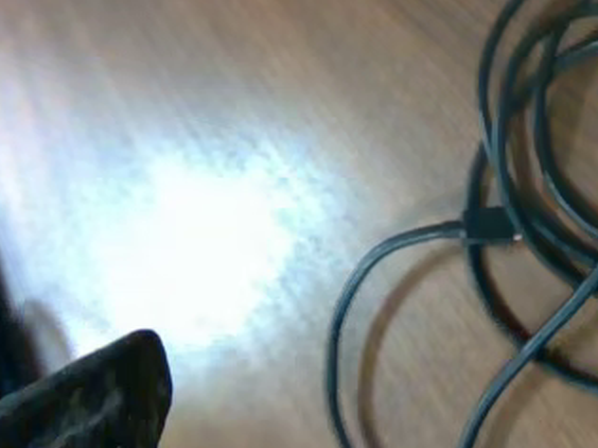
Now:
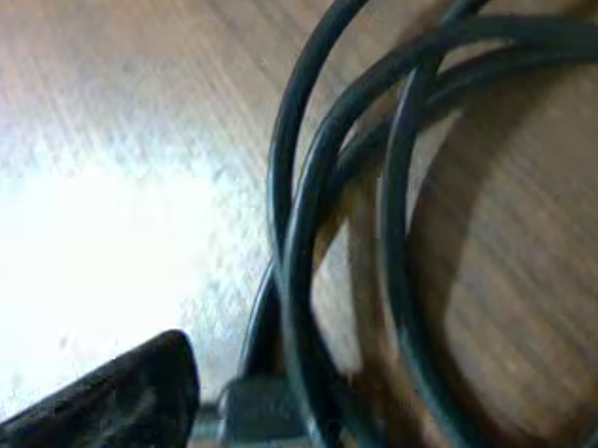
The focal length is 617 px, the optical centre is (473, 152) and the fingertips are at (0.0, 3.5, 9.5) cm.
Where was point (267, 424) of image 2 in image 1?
[484, 225]
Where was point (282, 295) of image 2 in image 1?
[490, 162]
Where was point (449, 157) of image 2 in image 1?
[565, 93]
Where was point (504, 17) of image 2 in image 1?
out of view
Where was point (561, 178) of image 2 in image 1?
out of view
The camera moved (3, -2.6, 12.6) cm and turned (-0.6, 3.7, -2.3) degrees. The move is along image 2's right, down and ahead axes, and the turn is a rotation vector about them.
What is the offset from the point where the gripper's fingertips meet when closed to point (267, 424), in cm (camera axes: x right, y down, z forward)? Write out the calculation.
In image 1: (484, 225)
Lens distortion: small
Corrected for the turn = (484, 225) rotated by (0.6, -3.7, 2.3) degrees = (441, 218)
Shift in y = 218 - 424 = -206 px
Pixels from centre = 218 - 152 = 66 px
Depth = (focal length × move down - pixels from centre × move ahead) / shift = (617 × (-2.6) - 66 × 12.6) / (-206) = (-1604.2 - 831.6) / (-206) = -2435.8 / (-206) = 11.8 cm
Right of the camera = (x - centre x) × depth / focal length = (267 - 473) × 11.8 / 617 = -3.9 cm
Down from the camera = (y - centre y) × depth / focal length = (424 - 152) × 11.8 / 617 = 5.2 cm
From the fingertips = (right, down, depth) - fingertips = (-3.9, 5.2, 11.8) - (0.0, 3.5, 9.5) = (-3.9, 1.7, 2.3) cm
Is that point where the fingertips would close? no
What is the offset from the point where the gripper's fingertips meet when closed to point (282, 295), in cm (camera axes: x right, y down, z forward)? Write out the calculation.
In image 1: (490, 162)
Lens distortion: small
Corrected for the turn = (490, 162) rotated by (0.6, -3.7, 2.3) degrees = (450, 155)
Shift in x = 450 - 282 = 168 px
Pixels from centre = 450 - 473 = -23 px
Depth = (focal length × move right - pixels from centre × move ahead) / shift = (617 × 3 - (-23) × 12.6) / 168 = (1851 - (-289.8)) / 168 = 2140.8 / 168 = 12.7 cm
Right of the camera = (x - centre x) × depth / focal length = (282 - 473) × 12.7 / 617 = -3.9 cm
Down from the camera = (y - centre y) × depth / focal length = (295 - 152) × 12.7 / 617 = 2.9 cm
From the fingertips = (right, down, depth) - fingertips = (-3.9, 2.9, 12.7) - (0.0, 3.5, 9.5) = (-3.9, -0.6, 3.2) cm
Is that point where the fingertips would close? no
